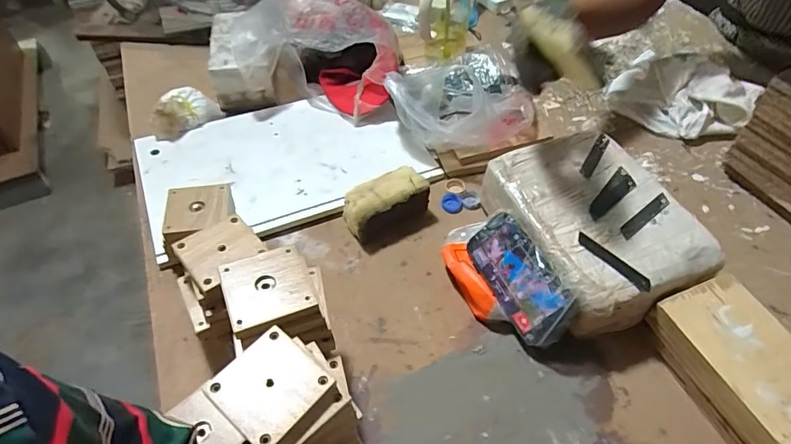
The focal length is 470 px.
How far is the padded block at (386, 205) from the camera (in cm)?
70.0
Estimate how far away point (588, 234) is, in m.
0.599
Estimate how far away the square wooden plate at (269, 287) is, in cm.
46.8
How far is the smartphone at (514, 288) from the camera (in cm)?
59.7
